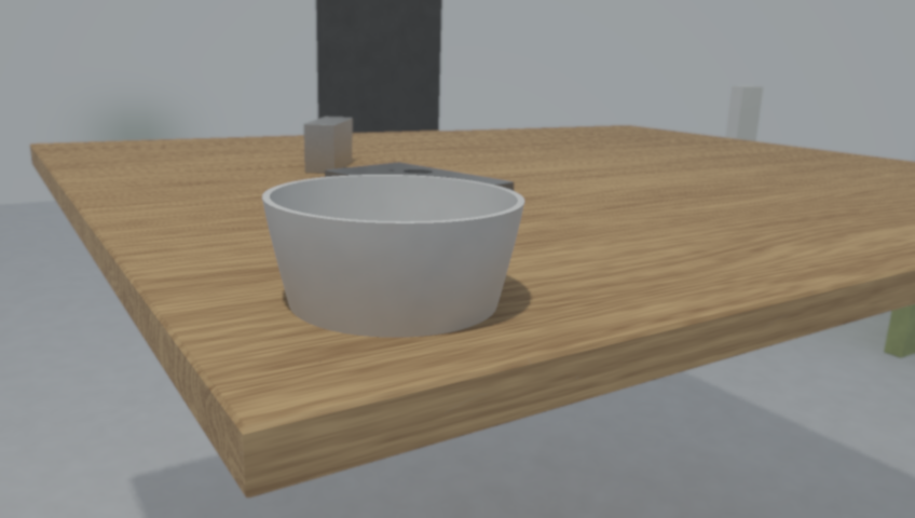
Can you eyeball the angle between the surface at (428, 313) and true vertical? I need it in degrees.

13°.

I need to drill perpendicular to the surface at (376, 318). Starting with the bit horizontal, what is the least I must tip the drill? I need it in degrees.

13°.

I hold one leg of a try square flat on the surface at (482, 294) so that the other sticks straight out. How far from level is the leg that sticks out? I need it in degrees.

13°.

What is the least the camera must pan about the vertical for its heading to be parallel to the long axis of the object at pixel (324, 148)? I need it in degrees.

3°.

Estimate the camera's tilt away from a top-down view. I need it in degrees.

75°.

